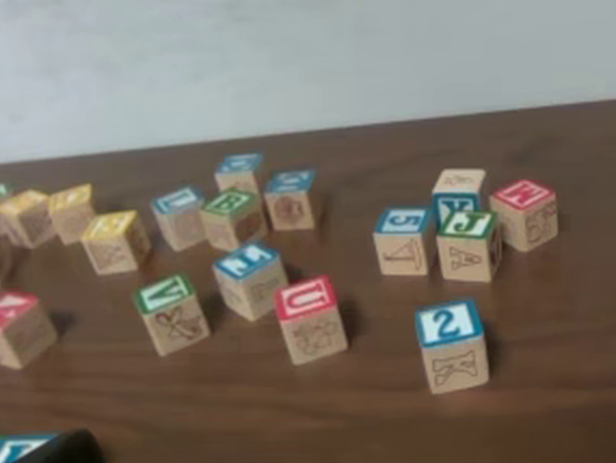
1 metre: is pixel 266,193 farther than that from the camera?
nope
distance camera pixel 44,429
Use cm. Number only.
38.6
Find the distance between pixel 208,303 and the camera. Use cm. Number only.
44.7
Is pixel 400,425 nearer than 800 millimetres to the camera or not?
yep
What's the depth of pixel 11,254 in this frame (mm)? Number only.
568
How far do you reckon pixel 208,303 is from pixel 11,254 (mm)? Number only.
199
